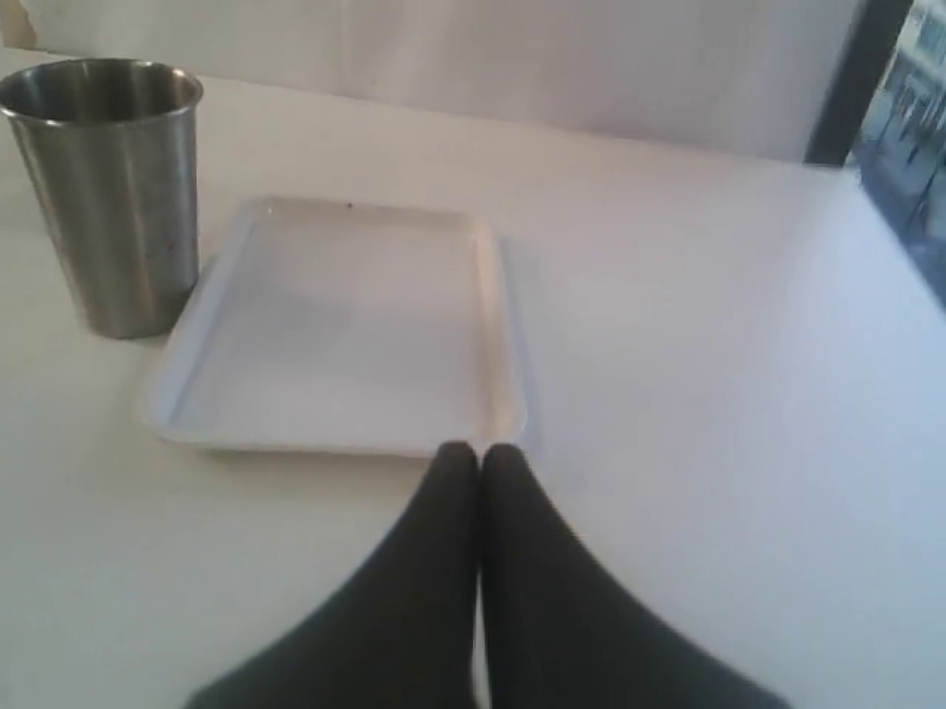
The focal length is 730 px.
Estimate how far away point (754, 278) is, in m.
0.533
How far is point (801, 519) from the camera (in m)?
0.349
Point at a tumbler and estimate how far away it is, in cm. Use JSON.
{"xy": [111, 192], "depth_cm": 33.0}
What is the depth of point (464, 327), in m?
0.439
